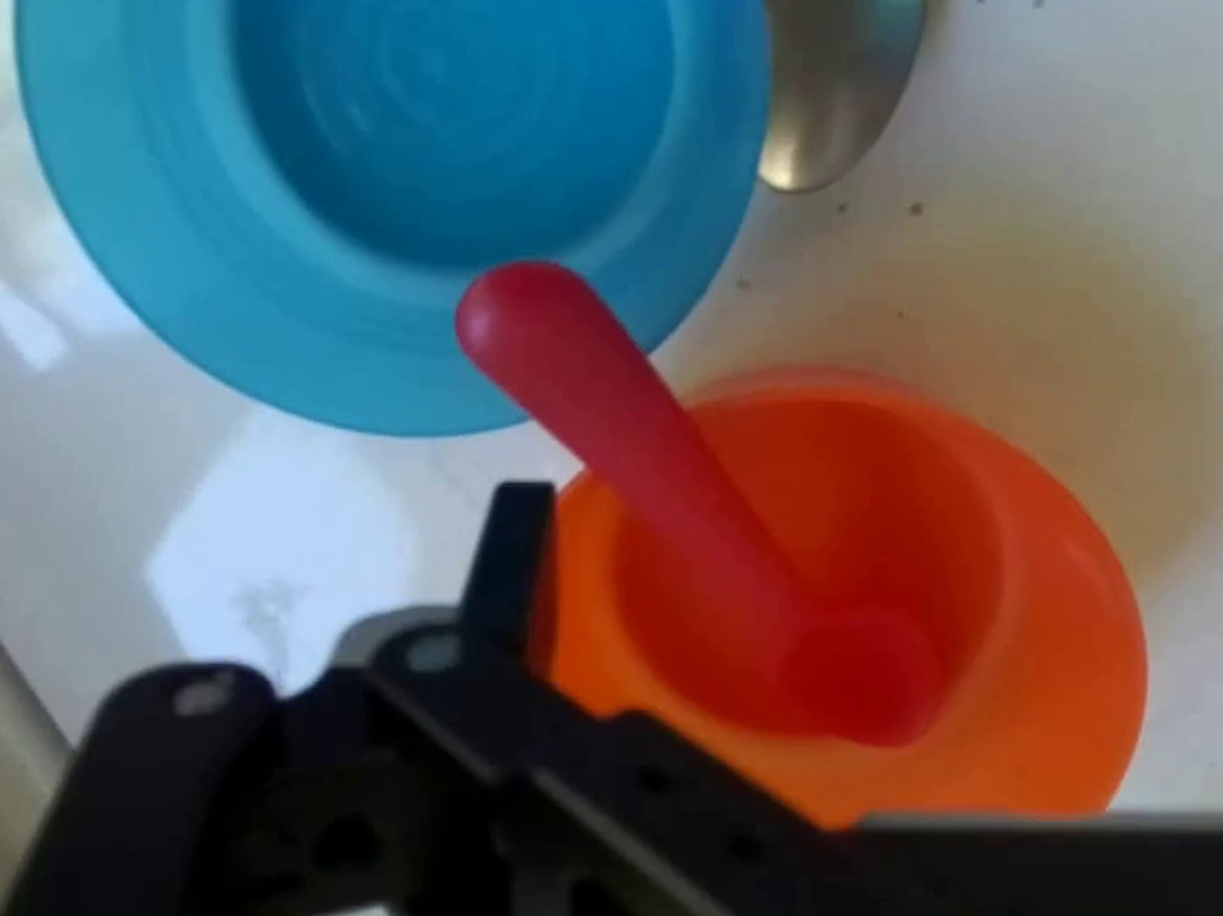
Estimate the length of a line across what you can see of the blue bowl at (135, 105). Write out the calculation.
Real span ~ 12.0 cm
Edge pixels: (21, 97), (768, 97)
Span in pixels = 768 - 21 = 747 px
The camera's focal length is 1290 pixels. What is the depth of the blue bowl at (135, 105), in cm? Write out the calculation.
Distance from the camera = focal length * real span / span in pixels = 1290 * 12.0 / 747 = 20.7 cm
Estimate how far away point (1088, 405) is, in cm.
25.7
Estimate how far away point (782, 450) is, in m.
0.24
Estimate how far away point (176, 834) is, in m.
0.09
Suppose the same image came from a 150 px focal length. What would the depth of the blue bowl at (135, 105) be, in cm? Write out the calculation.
Distance from the camera = focal length * real span / span in pixels = 150 * 12.0 / 747 = 2.4 cm
